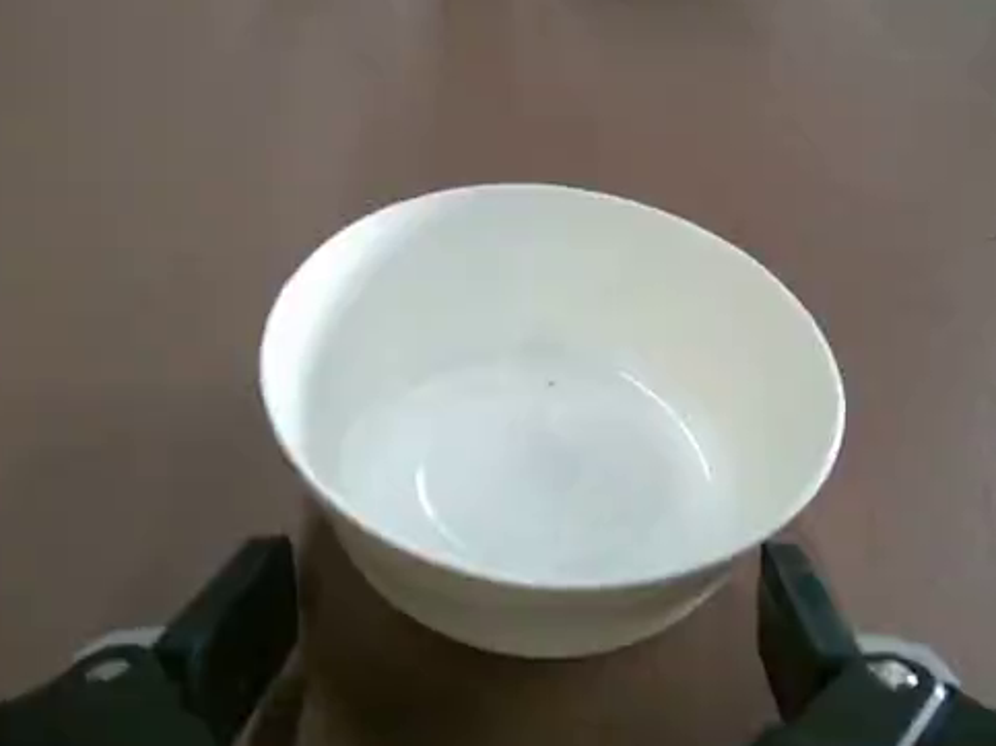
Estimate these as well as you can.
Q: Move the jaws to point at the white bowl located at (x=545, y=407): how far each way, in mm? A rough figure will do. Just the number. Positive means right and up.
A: (+1, +16)
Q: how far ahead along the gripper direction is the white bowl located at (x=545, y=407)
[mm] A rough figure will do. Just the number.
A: 46
